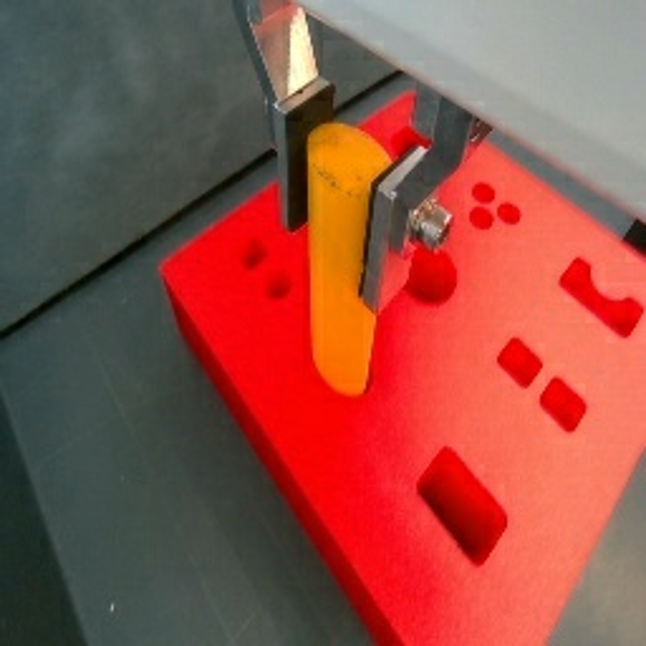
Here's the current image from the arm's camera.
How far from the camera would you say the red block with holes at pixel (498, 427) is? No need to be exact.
approx. 19 centimetres
